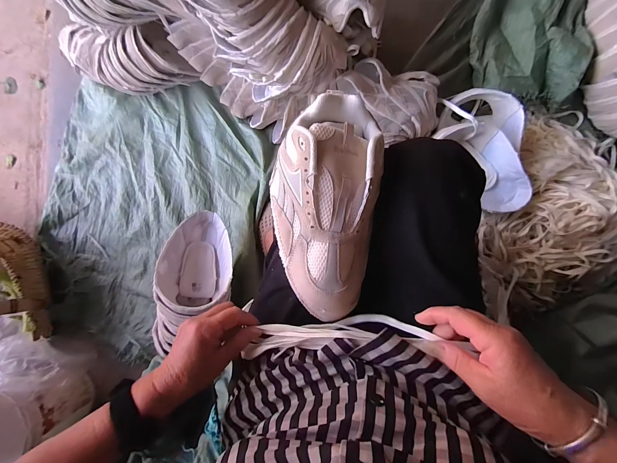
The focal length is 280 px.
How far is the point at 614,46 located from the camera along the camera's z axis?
58.4 cm

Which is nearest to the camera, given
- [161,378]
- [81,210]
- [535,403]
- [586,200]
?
[535,403]

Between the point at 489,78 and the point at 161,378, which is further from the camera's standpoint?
the point at 489,78

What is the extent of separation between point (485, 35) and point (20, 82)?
1.44 metres

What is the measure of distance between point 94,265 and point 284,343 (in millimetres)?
768

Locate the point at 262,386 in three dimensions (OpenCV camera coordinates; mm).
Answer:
(-54, 178, 318)

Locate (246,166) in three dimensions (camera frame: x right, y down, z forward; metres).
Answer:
(-0.177, -0.185, 0.789)

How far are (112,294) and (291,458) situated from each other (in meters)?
0.82

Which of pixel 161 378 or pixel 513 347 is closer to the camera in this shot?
pixel 513 347

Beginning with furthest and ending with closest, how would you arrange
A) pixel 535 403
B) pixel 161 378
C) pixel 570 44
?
1. pixel 570 44
2. pixel 161 378
3. pixel 535 403

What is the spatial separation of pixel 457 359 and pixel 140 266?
82.8 centimetres

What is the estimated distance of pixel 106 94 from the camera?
854 millimetres

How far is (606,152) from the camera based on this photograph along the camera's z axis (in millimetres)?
664

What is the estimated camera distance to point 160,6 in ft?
1.94

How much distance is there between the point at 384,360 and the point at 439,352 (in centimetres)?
5.7

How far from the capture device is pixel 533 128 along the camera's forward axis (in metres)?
0.66

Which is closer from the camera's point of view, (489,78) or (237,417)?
(237,417)

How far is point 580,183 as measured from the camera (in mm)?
576

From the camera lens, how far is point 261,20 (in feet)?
1.65

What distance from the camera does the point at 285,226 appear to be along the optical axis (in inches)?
13.03

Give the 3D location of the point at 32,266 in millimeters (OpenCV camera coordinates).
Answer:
(-708, 90, 708)

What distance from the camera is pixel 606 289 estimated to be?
1.947 feet

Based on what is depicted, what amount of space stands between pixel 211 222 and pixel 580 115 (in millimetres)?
933
